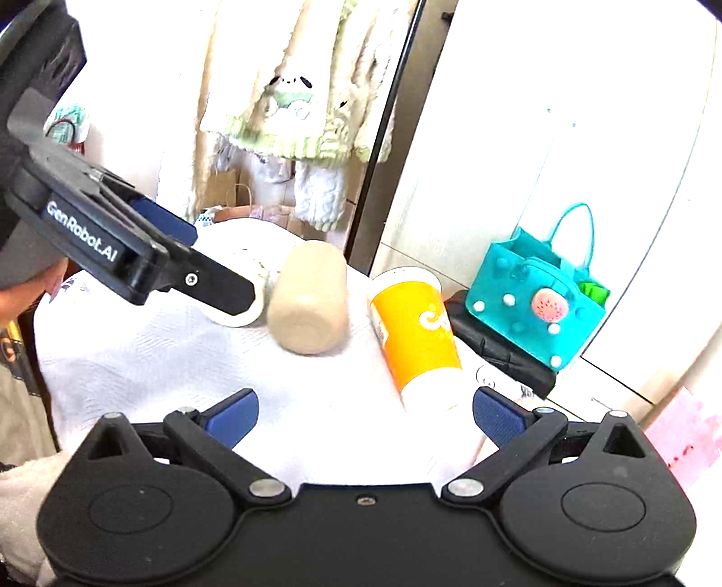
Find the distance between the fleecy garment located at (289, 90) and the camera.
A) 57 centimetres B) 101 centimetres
A
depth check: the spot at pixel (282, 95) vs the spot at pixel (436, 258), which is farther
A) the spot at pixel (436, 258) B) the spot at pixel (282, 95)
A
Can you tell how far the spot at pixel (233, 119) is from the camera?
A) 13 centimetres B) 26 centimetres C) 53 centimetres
C
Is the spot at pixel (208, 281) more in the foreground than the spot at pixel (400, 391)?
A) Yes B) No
A
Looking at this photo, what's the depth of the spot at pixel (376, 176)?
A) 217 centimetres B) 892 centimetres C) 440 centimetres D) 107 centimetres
D
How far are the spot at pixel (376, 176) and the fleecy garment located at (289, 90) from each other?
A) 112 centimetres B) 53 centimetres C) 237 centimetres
B
